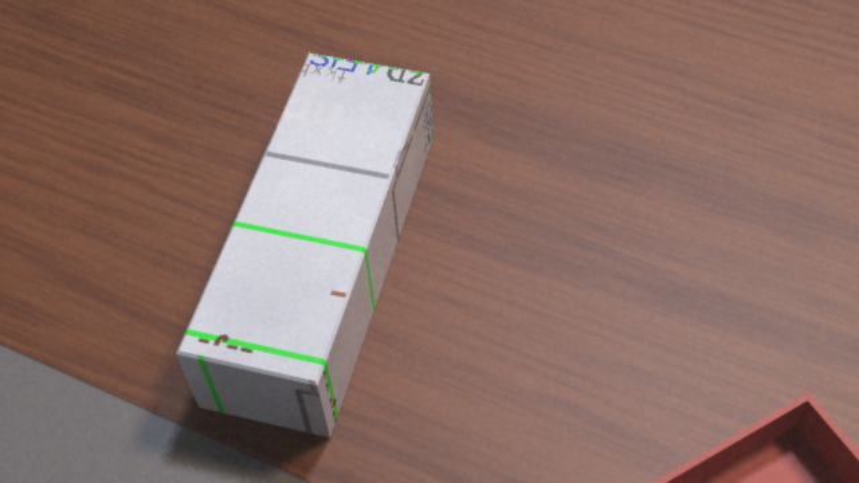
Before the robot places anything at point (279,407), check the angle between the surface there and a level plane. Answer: 90°
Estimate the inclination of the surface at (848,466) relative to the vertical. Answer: 0°
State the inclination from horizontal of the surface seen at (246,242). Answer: 0°
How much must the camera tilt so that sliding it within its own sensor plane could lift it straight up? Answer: 55°
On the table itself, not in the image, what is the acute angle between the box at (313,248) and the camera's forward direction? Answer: 18°
